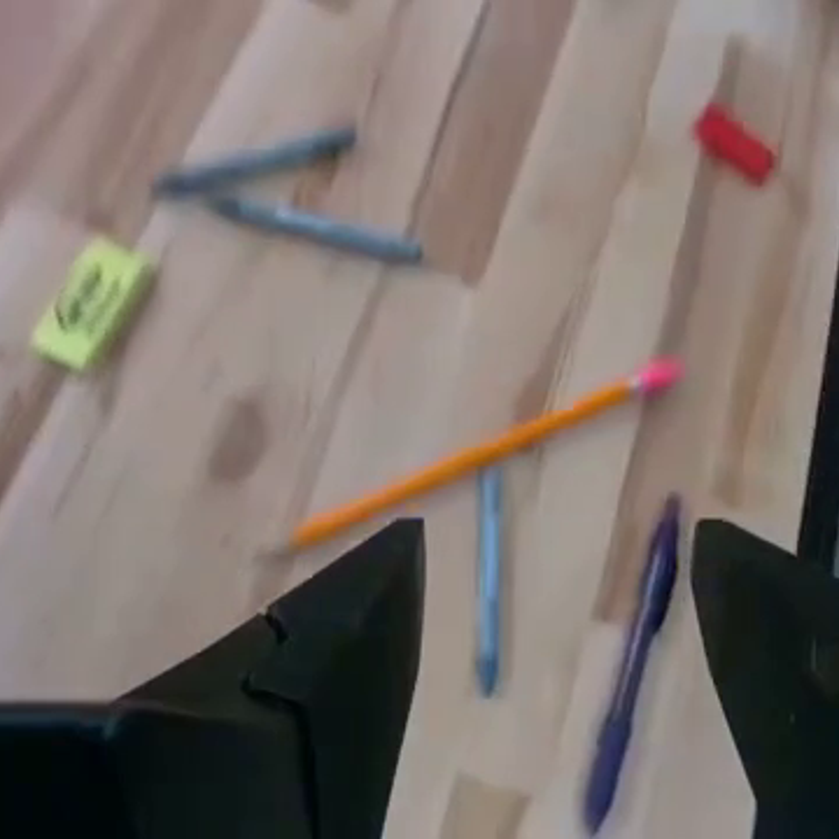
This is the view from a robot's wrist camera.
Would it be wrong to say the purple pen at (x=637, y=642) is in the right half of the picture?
no

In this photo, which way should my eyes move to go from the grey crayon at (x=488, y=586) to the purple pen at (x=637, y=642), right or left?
right

